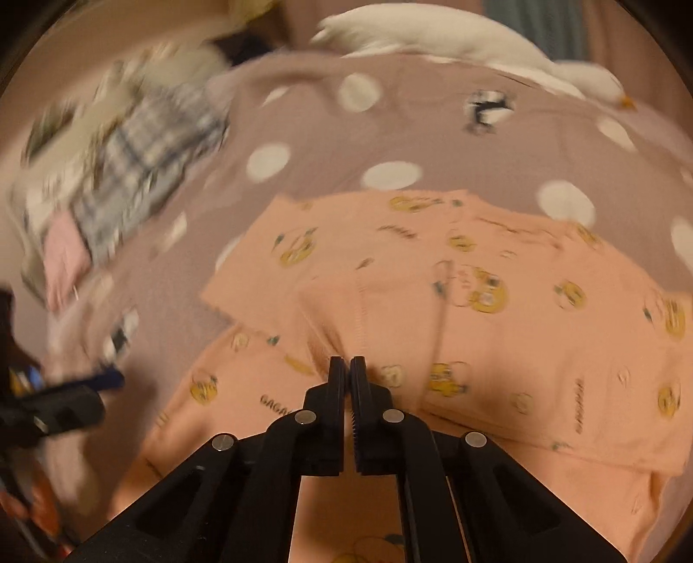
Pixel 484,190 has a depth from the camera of 24.0cm.
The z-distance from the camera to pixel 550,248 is 17.7cm.
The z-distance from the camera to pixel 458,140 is 28.2cm.
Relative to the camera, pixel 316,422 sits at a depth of 8.0cm.
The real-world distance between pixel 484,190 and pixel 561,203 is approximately 8.9cm.
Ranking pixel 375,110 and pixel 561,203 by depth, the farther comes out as pixel 375,110.
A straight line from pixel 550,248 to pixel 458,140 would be 19.6cm long.
